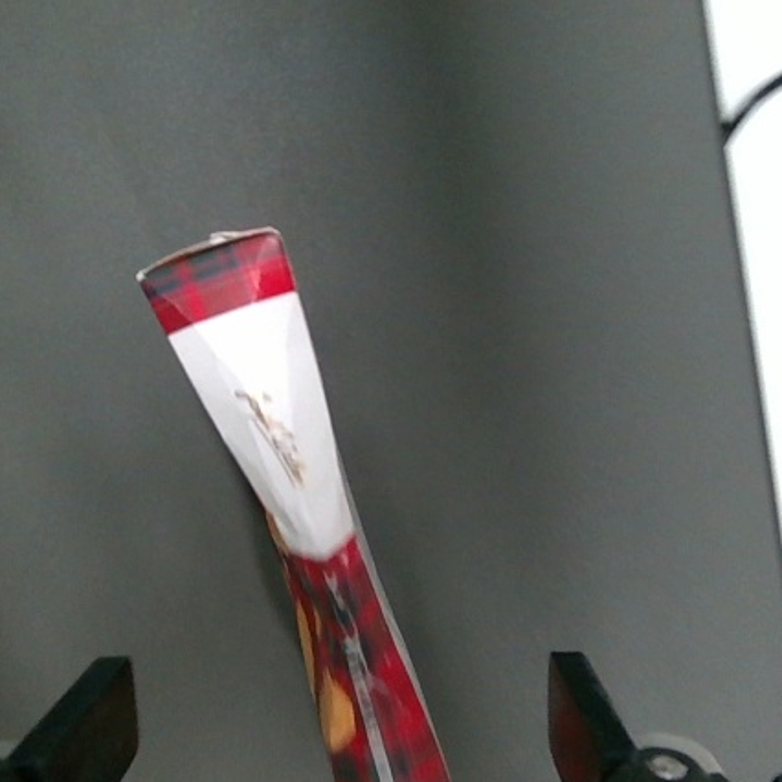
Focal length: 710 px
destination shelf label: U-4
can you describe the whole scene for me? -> a slim package with a red plaid pattern and a white section rests at a slant on a grey surface, running off the bottom of the view. two dark gripper fingers poke in at the lower corners. on the right there's a bright white area past the edge of the surface, with a bit of black cable near the top.
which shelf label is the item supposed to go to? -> it should go to shelf U-4.
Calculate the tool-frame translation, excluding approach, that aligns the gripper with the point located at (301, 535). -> The offset is 13 mm to the left and 16 mm up.
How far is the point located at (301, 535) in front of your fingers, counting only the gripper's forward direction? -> Estimated 46 mm.
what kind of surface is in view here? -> it's a plain, dark grey surface.
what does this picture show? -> a long, narrow package with red tartan and white sections lies on a plain grey surface, with dark gripper fingers at the bottom corners.
